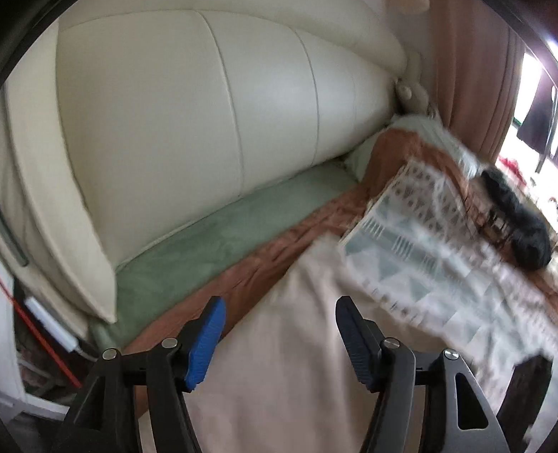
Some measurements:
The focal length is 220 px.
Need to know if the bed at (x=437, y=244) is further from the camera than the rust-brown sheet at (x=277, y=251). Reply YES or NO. YES
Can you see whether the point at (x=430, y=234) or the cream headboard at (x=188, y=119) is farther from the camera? It's the point at (x=430, y=234).
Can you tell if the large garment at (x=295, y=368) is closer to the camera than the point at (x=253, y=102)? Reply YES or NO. YES
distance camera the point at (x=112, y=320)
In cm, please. 20.6 centimetres or so.
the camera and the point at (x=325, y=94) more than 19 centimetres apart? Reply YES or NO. YES
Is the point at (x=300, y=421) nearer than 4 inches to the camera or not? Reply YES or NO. NO
